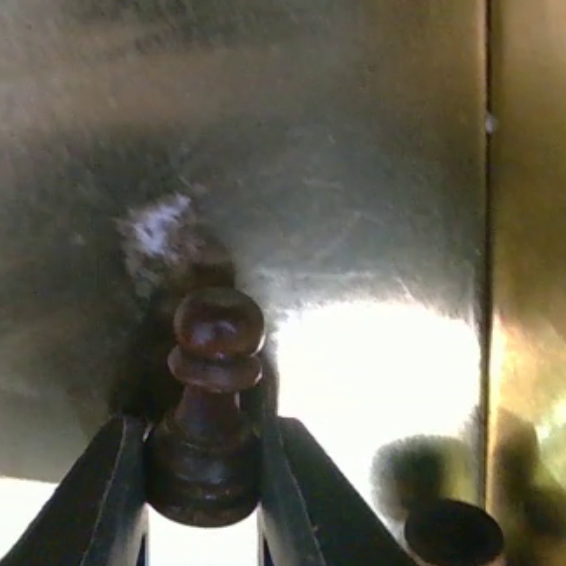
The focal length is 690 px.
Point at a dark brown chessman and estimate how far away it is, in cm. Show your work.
Location: (201, 453)
Edges: (199, 526), (209, 289)
Span in pixels = sqrt((209 - 199)**2 + (526 - 289)**2) = 237 px
True span ~ 3.0 cm
Distance from the camera = focal length * true span / span in pixels = 690 * 3.0 / 237 = 8.7 cm
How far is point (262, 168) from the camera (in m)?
0.086
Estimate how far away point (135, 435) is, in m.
0.084
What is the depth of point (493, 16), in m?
0.081
